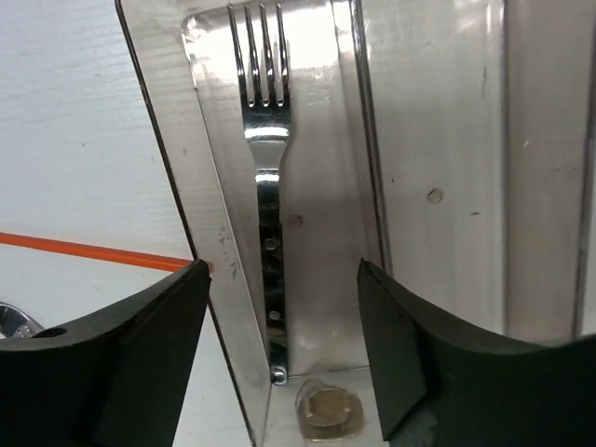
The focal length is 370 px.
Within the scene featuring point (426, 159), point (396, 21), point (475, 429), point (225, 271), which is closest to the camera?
point (475, 429)

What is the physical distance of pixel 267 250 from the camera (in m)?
0.21

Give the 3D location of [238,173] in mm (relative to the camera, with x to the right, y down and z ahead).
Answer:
(-32, -30, 199)

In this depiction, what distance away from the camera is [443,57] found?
0.582ft

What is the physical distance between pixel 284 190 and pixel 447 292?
0.12 meters

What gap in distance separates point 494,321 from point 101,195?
0.815 ft

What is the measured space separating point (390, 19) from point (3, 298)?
10.95 inches

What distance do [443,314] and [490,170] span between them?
134mm

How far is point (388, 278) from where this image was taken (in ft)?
0.40

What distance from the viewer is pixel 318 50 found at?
0.18 metres

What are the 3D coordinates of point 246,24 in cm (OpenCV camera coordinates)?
(-2.5, -9.8, 17.3)

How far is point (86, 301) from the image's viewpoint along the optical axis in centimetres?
22.8

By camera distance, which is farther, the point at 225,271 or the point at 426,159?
the point at 225,271

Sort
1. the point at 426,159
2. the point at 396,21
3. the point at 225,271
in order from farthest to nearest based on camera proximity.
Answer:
the point at 225,271
the point at 426,159
the point at 396,21

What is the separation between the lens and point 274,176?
19.7 cm

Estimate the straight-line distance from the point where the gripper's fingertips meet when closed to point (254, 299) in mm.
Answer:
83

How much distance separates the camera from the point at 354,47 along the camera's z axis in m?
0.18

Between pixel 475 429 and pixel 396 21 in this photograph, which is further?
pixel 396 21

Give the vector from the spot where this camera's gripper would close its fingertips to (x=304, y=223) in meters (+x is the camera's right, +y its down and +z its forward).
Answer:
(0.010, -0.019, 0.059)

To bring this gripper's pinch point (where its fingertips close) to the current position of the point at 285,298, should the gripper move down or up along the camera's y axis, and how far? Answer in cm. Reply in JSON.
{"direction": "down", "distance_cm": 2.6}

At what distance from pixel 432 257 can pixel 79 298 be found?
21.9cm

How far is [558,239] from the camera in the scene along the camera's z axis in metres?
0.21

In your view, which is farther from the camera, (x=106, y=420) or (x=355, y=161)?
(x=355, y=161)

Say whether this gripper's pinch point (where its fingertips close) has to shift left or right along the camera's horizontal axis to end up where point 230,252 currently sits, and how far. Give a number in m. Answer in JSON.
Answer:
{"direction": "left", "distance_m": 0.034}

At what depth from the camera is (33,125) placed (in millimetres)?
192

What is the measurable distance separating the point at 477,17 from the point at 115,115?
18.6 centimetres

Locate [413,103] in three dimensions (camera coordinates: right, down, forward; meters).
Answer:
(0.059, -0.064, 0.185)
